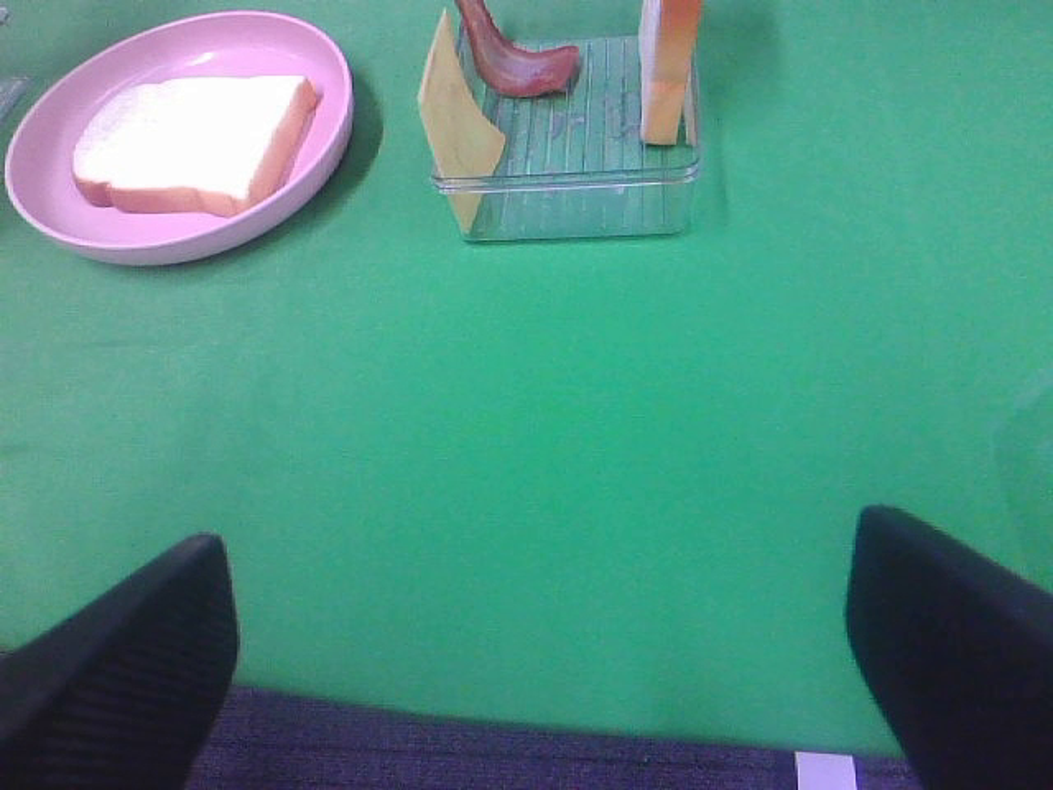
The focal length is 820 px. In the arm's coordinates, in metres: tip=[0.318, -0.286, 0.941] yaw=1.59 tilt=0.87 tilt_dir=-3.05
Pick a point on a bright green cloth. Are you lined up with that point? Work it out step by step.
Bright green cloth: at (543, 460)
Going straight down, the gripper lands at: (559, 725)
Gap right in the image ≈ -0.005 m
Gap up in the image ≈ 0.110 m
Image right, in the arm's axes = (cos(yaw), sin(yaw)) = (cos(1.59), sin(1.59)) = (-0.019, 1.000)
Image up, in the arm's axes = (-sin(yaw), cos(yaw)) = (-1.000, -0.019)
Move = gap right × image right + gap up × image up = -0.005 × (-0.019, 1.000) + 0.110 × (-1.000, -0.019) = (-0.110, -0.007) m
Target = tip + move = (0.318, -0.286) + (-0.110, -0.007) = (0.208, -0.293) m
Length of the move = √((-0.110)² + (-0.007)²) = 0.110 m
Lined up (within 0.02 m)? 0.110 ≥ 0.02, so no
